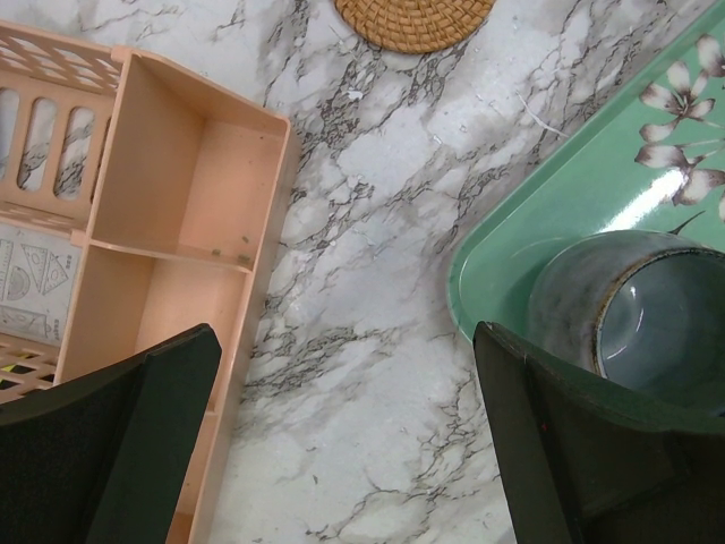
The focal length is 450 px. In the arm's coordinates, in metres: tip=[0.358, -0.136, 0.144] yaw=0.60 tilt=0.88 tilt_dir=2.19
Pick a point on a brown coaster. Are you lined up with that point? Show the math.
Brown coaster: pixel (401, 25)
Where the gripper would land if lowered vertically: (359, 309)
Error right in the picture ≈ 0.026 m
Error up in the picture ≈ 0.170 m
Picture right, in the arm's axes = (cos(yaw), sin(yaw)) = (cos(0.60), sin(0.60)) = (0.825, 0.565)
Picture up, in the arm's axes = (-sin(yaw), cos(yaw)) = (-0.565, 0.825)
Move = error right × picture right + error up × picture up = 0.026 × (0.825, 0.565) + 0.170 × (-0.565, 0.825) = (-0.075, 0.155) m
Target = tip + move = (0.358, -0.136) + (-0.075, 0.155) = (0.283, 0.019) m
Length of the move = √((-0.075)² + 0.155²) = 0.172 m
Lined up (within 0.02 m)? 0.172 ≥ 0.02, so no
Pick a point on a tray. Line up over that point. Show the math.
Tray: pixel (615, 178)
Where the gripper would land if lowered vertically: (359, 309)
Error right in the picture ≈ 0.157 m
Error up in the picture ≈ 0.078 m
Picture right, in the arm's axes = (cos(yaw), sin(yaw)) = (cos(0.60), sin(0.60)) = (0.825, 0.565)
Picture up, in the arm's axes = (-sin(yaw), cos(yaw)) = (-0.565, 0.825)
Move = error right × picture right + error up × picture up = 0.157 × (0.825, 0.565) + 0.078 × (-0.565, 0.825) = (0.085, 0.153) m
Target = tip + move = (0.358, -0.136) + (0.085, 0.153) = (0.443, 0.017) m
Length of the move = √(0.085² + 0.153²) = 0.175 m
Lined up to begin with (within 0.02 m)? 0.175 ≥ 0.02, so no
